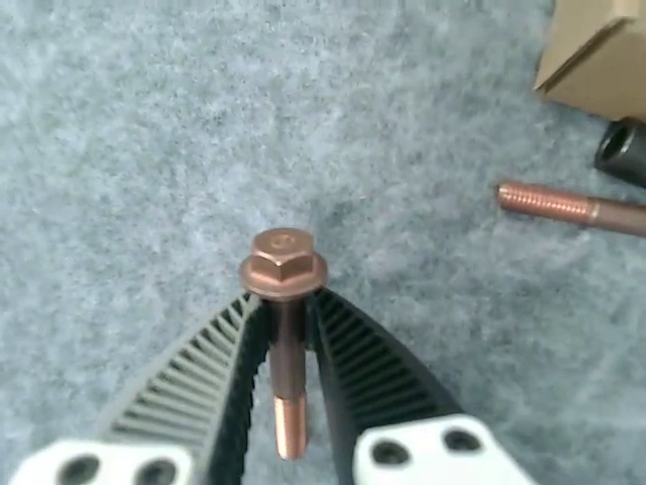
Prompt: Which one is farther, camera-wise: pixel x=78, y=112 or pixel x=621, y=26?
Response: pixel x=78, y=112

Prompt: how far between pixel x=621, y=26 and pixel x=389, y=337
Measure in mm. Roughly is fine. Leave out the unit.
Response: 107

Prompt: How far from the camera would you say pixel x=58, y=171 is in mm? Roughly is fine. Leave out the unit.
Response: 169

